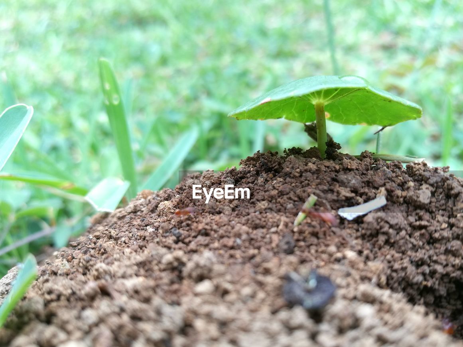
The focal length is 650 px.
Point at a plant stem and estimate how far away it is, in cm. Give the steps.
Pixel: (321, 128)
Opposite edges: (319, 102), (323, 158)
Size in pixels = √((323 − 319)² + (158 − 102)²) = 56 px
Physical size ≈ 1.1 cm
Distance = focal length × physical size / size in pixels = 650 × 1.1 / 56 = 12.8 cm
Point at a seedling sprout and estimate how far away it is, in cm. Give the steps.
Pixel: (330, 105)
Opposite edges: (231, 112), (420, 107)
Size in pixels = √((420 − 231)² + (112 − 107)²) = 189 px
Physical size ≈ 3.6 cm
Distance = focal length × physical size / size in pixels = 650 × 3.6 / 189 = 12.4 cm
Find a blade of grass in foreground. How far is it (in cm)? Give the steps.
Pixel: (118, 123)
Opposite edges: (104, 58), (134, 196)
Size in pixels = √((134 − 104)² + (196 − 58)²) = 141 px
Physical size ≈ 3.6 cm
Distance = focal length × physical size / size in pixels = 650 × 3.6 / 141 = 16.6 cm
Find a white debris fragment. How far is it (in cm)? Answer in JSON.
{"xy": [362, 208], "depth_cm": 11.3}
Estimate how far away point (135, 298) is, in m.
0.097
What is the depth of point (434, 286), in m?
0.107
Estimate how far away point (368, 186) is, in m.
0.118
